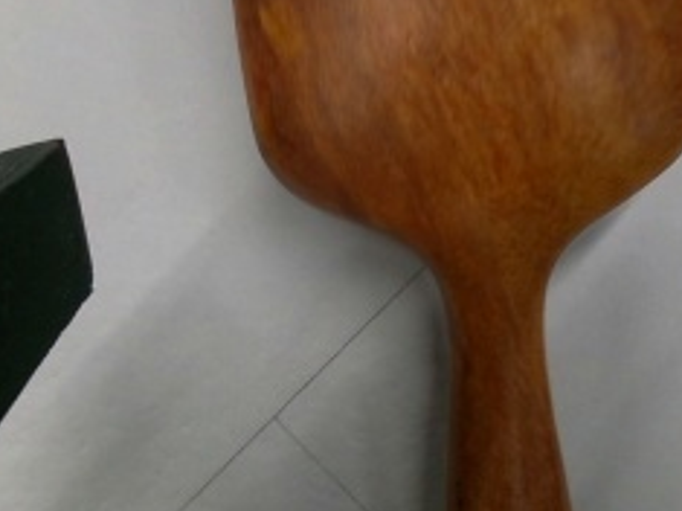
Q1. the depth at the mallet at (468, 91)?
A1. The mallet at (468, 91) sits about 10.1 cm away.

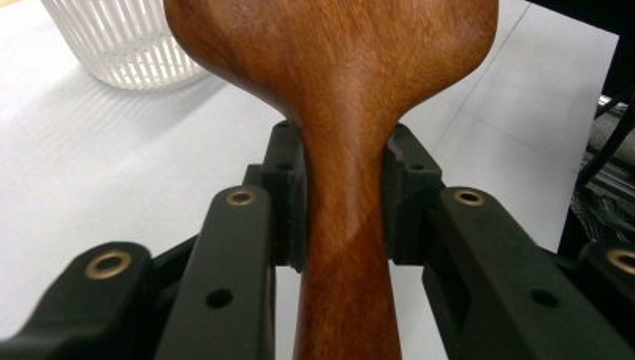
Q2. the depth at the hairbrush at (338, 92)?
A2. The hairbrush at (338, 92) sits about 8.9 cm away.

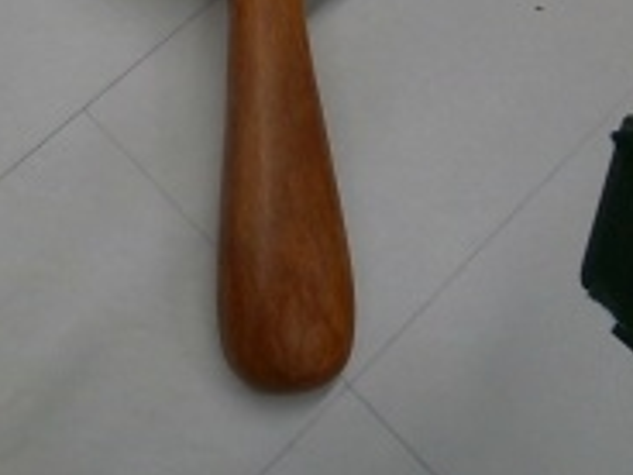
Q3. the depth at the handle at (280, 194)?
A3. The handle at (280, 194) sits about 16.4 cm away.

